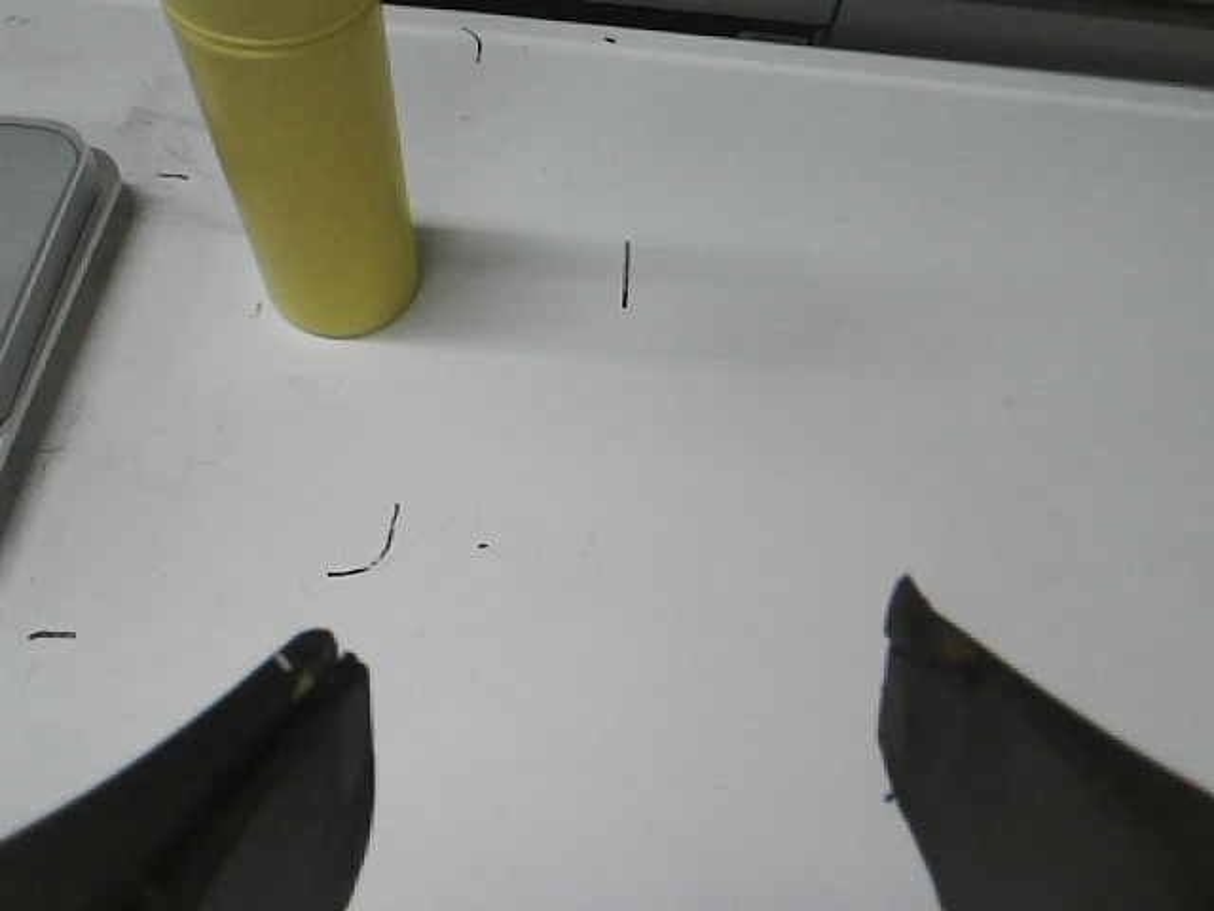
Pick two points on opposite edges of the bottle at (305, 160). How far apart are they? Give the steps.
True size: about 5.8 cm
Edge pixels: (227, 172), (399, 147)
Size in the image = sqrt((399 - 227)^2 + (172 - 147)^2) = 174 px
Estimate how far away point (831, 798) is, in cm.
31.7
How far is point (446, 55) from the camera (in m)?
0.483
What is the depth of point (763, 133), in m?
0.476
